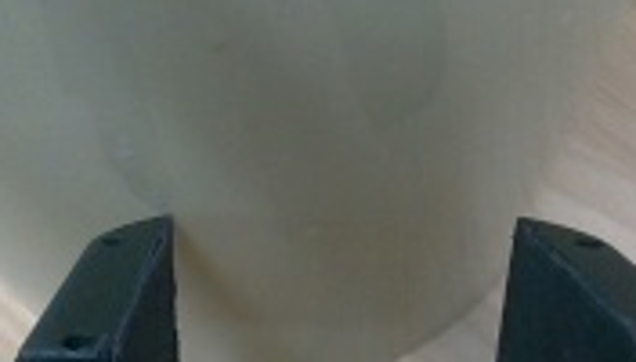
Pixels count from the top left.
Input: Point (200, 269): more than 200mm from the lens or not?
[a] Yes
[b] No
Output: b
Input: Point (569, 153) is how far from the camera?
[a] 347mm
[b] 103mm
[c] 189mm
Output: c
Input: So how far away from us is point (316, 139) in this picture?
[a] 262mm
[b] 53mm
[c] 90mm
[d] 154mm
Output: c
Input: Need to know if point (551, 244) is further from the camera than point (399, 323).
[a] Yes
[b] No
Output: b
